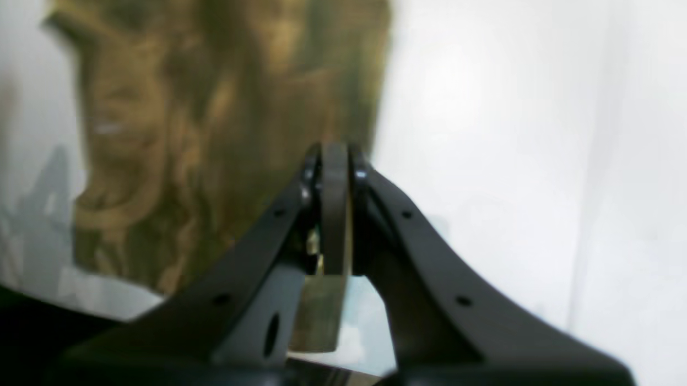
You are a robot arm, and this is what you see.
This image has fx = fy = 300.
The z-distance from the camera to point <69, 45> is 10.3 inches.
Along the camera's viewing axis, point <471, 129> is 7.3 inches out.
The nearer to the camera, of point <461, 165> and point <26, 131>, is point <461, 165>.
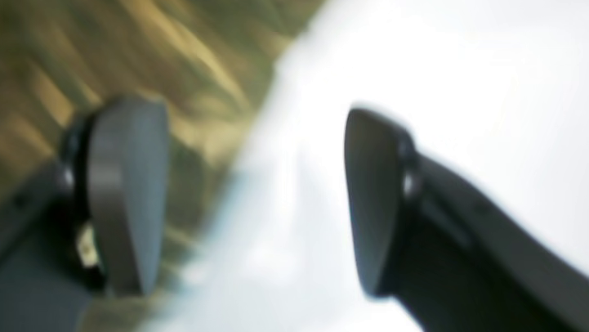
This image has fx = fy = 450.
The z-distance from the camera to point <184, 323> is 10.3 inches.
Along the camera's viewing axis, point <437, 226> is 3.2 inches out.
